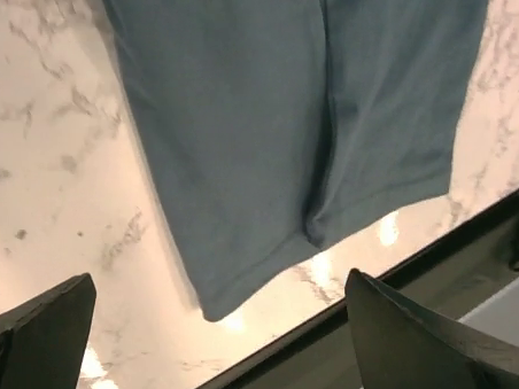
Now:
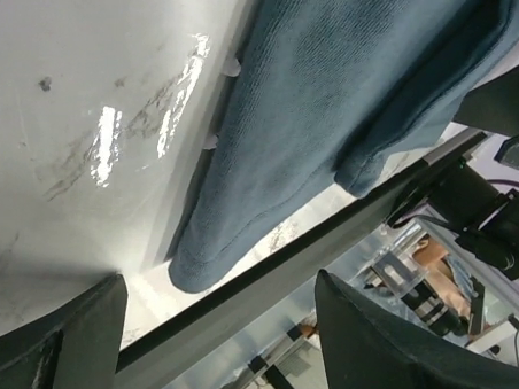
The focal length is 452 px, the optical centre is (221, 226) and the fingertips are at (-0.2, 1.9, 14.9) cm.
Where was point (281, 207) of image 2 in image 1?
[266, 263]
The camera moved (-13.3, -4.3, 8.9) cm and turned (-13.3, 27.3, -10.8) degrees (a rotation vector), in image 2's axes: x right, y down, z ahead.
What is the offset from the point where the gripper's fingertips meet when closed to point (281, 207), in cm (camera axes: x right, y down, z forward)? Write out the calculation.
Match in image 1: (266, 263)
Lens distortion: small
Corrected for the turn = (266, 263) rotated by (13.3, -27.3, 10.8) degrees = (44, 141)
Shift in x = 44 - 281 = -237 px
Pixels from centre = 44 - 221 = -177 px
Depth = (focal length · move right - pixels from centre · move ahead) / shift = (452 · (-13.3) - (-177) · 8.9) / (-237) = (-6011.6 - (-1575.3)) / (-237) = -4436.3 / (-237) = 18.7 cm
Right of the camera = (x - centre x) · depth / focal length = (281 - 221) · 18.7 / 452 = 2.5 cm
Down from the camera = (y - centre y) · depth / focal length = (207 - 226) · 18.7 / 452 = -0.8 cm
From the fingertips = (right, down, depth) - fingertips = (2.5, -0.8, 18.7) - (-0.2, 1.9, 14.9) = (2.7, -2.7, 3.8) cm
Is that point where the fingertips would close? no
